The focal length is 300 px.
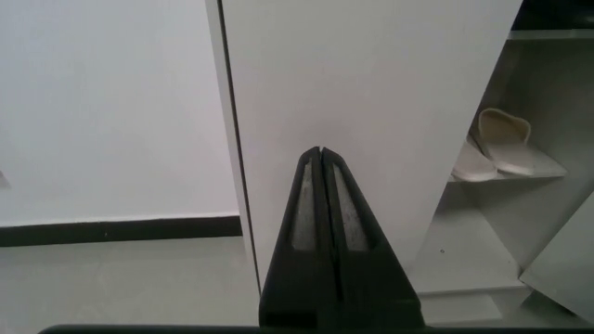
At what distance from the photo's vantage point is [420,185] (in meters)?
0.342

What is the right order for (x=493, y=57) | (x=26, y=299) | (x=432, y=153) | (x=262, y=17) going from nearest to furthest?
(x=262, y=17)
(x=493, y=57)
(x=432, y=153)
(x=26, y=299)

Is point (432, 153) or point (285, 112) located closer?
point (285, 112)

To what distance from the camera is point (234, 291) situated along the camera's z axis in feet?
2.114

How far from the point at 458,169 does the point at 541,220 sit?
19.4cm

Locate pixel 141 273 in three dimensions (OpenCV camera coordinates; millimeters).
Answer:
(-340, 225, 674)

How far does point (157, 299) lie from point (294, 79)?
23.18 inches

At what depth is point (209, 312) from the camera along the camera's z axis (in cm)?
61.5

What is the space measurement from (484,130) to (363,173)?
29.1cm

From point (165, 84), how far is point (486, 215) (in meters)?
0.661

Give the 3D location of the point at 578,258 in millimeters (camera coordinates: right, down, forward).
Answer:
(402, 123, 429)

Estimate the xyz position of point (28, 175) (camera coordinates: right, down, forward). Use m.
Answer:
(-0.535, 0.008, 0.609)

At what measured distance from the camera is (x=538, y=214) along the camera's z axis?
1.590 ft

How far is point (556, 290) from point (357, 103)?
0.478 m

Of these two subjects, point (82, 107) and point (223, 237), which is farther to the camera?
point (223, 237)

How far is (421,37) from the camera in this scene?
238mm

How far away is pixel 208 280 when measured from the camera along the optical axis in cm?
66.1

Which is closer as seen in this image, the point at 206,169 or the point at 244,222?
the point at 244,222

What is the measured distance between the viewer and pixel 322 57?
23.9cm

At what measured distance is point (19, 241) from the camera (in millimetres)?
710

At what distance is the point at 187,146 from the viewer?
0.588 meters

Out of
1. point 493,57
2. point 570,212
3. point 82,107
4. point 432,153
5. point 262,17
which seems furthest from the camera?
point 82,107
